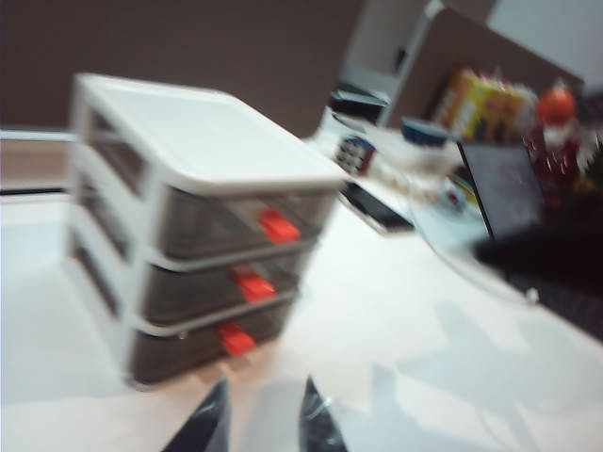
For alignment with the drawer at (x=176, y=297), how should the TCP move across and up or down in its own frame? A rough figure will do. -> Left: 7cm; down: 8cm.
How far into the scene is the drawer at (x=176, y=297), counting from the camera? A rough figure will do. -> 26cm.
